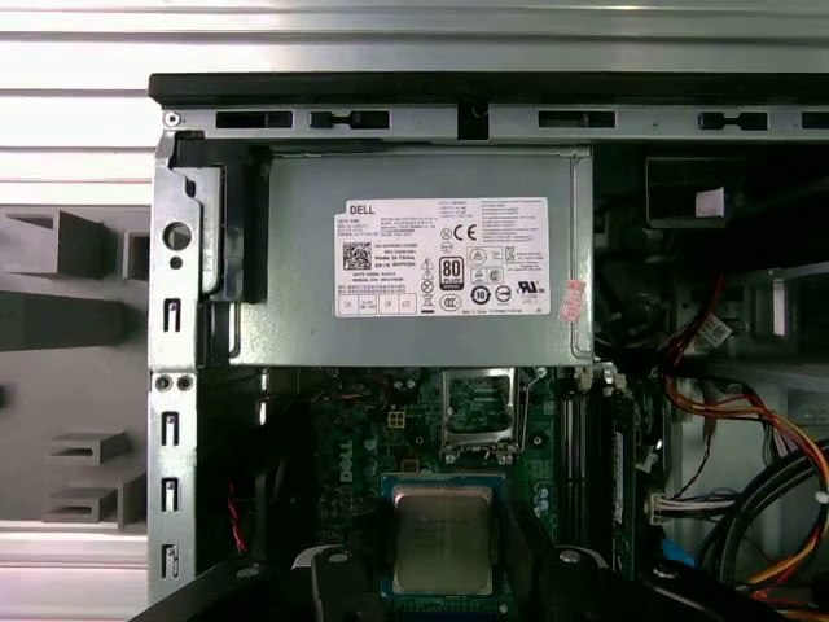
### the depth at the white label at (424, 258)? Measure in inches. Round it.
It's about 7 inches away.

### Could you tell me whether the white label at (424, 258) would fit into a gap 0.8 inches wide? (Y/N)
N

